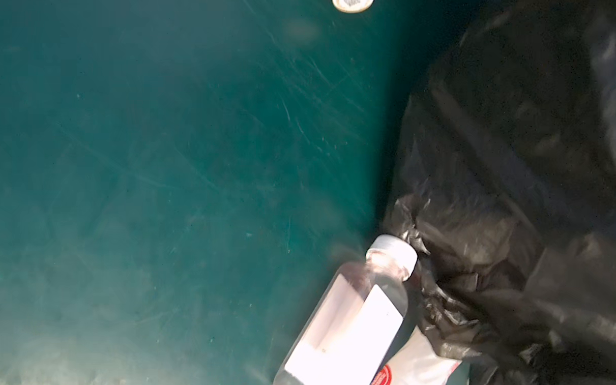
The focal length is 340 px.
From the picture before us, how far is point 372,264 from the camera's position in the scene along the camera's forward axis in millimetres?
298

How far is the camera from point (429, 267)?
0.302m

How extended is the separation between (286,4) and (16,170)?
0.668 ft

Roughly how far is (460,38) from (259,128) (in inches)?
5.78

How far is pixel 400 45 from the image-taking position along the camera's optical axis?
35.0 cm

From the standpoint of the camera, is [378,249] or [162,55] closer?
[162,55]

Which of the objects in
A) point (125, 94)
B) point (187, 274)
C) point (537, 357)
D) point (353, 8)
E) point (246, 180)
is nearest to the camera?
point (125, 94)

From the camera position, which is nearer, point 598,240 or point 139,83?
point 598,240

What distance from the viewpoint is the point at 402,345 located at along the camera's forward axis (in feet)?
1.096

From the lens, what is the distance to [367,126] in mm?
324

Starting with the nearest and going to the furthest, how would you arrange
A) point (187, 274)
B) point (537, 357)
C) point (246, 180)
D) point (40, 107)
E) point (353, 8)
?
point (40, 107) → point (187, 274) → point (246, 180) → point (353, 8) → point (537, 357)

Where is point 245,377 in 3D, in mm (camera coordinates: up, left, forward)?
(-134, 49, 244)

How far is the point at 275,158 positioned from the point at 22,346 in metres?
0.191

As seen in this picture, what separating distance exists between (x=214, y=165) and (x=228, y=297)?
3.47 inches

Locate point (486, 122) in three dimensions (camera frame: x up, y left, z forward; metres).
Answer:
(0.036, -0.104, 0.225)

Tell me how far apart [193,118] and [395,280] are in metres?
0.202

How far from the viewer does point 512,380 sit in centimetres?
31.6

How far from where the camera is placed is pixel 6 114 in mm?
157

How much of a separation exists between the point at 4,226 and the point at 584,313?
0.318 metres

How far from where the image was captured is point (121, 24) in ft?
0.635

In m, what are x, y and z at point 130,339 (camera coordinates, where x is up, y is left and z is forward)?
(-0.086, 0.110, 0.191)

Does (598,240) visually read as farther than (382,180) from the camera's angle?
No

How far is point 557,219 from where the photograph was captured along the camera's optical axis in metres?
0.189
